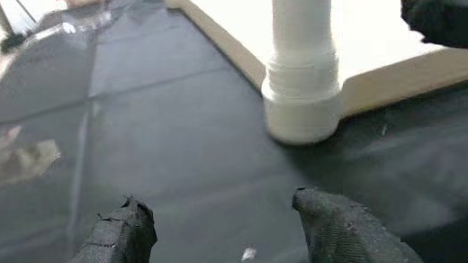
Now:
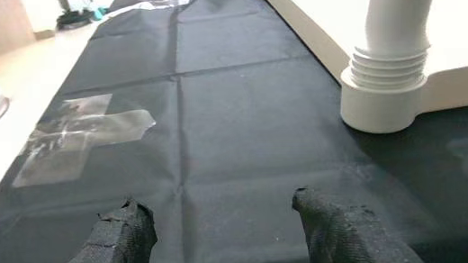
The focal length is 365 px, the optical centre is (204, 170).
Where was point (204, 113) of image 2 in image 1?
[109, 142]
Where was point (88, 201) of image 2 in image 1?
out of view
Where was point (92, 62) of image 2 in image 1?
[4, 93]
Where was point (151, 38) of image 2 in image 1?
[69, 62]
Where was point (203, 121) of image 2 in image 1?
[107, 150]
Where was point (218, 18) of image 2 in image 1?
[138, 36]
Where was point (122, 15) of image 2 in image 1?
[44, 39]
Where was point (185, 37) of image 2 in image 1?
[103, 59]
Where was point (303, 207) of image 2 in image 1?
on the gripper
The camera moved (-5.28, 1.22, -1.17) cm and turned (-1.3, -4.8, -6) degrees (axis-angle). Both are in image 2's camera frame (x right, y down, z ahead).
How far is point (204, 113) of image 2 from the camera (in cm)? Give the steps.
Same point in image 1: (109, 142)
Lens distortion: small
Corrected for the turn = (109, 142) rotated by (1.3, 4.8, 6) degrees = (145, 126)
Parallax in x = 145 - 204 = -59 px
Pixels from centre = 145 - 204 = -59 px
Depth = (focal length * move right - pixels from centre * move ahead) / parallax = (365 * (-5.28) - (-59) * (-1.17)) / (-59) = (-1927.2 - 69.03) / (-59) = -1996.23 / (-59) = 33.8 cm
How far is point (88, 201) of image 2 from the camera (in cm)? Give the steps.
Same point in image 1: out of view, so can't triangulate
Depth by eye ~ 25.8 cm
